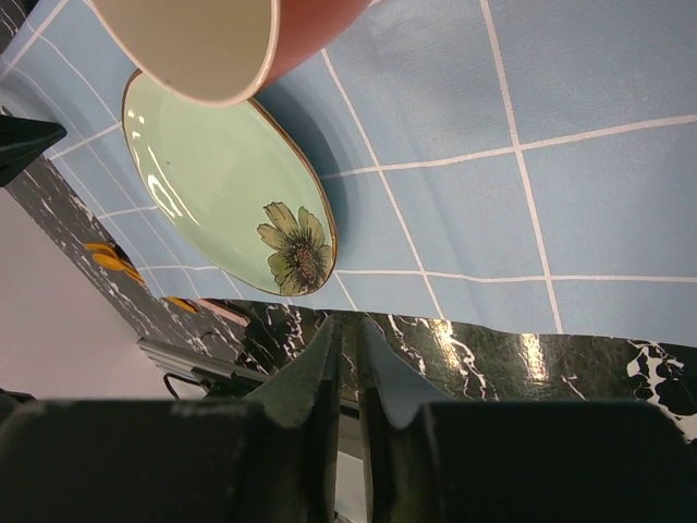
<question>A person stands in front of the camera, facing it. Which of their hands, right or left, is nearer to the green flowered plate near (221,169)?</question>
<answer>right</answer>
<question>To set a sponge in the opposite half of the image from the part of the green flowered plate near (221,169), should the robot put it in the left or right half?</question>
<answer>right</answer>
